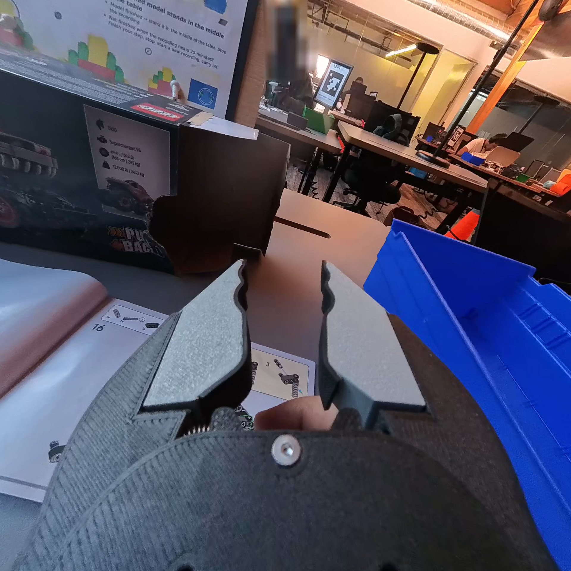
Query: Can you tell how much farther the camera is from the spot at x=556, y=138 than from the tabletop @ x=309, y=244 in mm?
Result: 4078
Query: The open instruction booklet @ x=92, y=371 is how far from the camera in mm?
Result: 167
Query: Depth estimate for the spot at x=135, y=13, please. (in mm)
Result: 257
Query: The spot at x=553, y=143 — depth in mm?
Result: 4504
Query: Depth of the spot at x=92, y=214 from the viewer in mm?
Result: 208
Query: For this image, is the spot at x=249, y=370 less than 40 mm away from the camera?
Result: No
